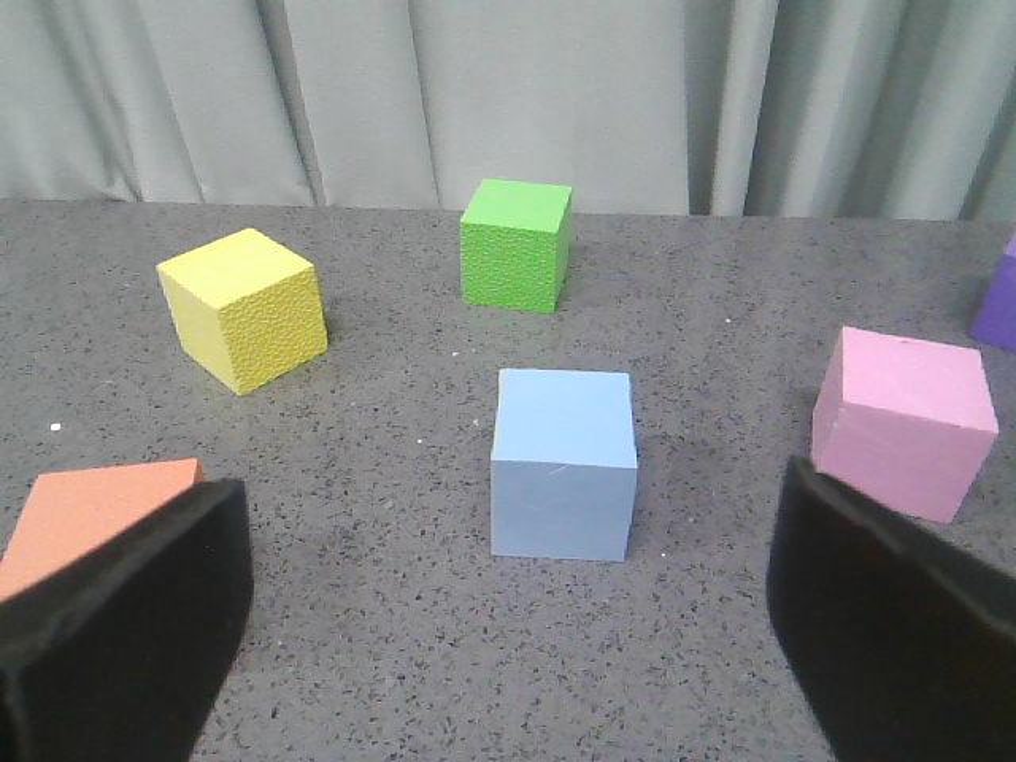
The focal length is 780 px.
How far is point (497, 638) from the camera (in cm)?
31.7
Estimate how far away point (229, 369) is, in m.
0.423
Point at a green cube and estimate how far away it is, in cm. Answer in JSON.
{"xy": [516, 242], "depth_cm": 47.1}
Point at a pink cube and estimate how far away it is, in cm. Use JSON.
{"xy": [905, 421], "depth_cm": 33.9}
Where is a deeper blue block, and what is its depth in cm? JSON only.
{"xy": [564, 464], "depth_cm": 31.2}
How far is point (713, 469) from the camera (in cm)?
39.2
